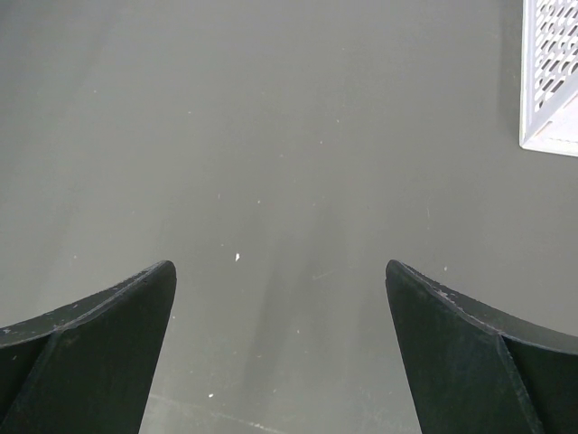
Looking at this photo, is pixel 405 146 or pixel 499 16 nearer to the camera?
pixel 405 146

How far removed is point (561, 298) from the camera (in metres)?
0.263

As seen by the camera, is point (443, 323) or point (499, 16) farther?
point (499, 16)

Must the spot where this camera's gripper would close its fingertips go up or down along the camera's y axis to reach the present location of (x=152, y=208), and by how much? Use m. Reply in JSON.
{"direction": "up", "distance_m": 0.031}

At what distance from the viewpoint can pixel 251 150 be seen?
329mm

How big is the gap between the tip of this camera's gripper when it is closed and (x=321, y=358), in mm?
145

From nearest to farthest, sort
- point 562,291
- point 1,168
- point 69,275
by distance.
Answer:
point 562,291 → point 69,275 → point 1,168

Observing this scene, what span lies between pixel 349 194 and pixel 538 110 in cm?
17.0

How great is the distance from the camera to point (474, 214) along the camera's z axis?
292 mm

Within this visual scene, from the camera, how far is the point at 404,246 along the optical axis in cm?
28.7

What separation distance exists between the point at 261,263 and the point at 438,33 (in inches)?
11.60

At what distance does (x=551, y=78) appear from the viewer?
0.933ft

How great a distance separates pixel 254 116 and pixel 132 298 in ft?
0.875

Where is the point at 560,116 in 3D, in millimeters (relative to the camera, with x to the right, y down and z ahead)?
(206, -79, 265)

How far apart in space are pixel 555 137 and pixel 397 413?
0.827ft

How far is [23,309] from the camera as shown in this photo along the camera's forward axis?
295 mm

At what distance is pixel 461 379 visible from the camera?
8.6 cm

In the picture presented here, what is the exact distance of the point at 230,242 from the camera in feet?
0.985

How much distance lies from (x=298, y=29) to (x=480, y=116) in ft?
0.673

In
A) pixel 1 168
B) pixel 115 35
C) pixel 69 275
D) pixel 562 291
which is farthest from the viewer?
pixel 115 35

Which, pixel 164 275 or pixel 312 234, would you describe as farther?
pixel 312 234

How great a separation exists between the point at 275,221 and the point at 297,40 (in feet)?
0.664

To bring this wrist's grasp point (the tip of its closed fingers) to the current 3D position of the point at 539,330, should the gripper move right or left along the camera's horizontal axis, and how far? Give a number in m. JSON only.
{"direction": "right", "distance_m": 0.062}

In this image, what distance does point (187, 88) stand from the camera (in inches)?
14.16

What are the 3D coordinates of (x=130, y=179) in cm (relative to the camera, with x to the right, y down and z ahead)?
(-14.8, -3.8, 32.9)

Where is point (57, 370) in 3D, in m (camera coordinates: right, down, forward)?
(-0.047, 0.031, 0.071)

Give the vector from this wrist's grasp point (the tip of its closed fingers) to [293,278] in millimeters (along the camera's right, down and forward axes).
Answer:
(8, 27, 137)
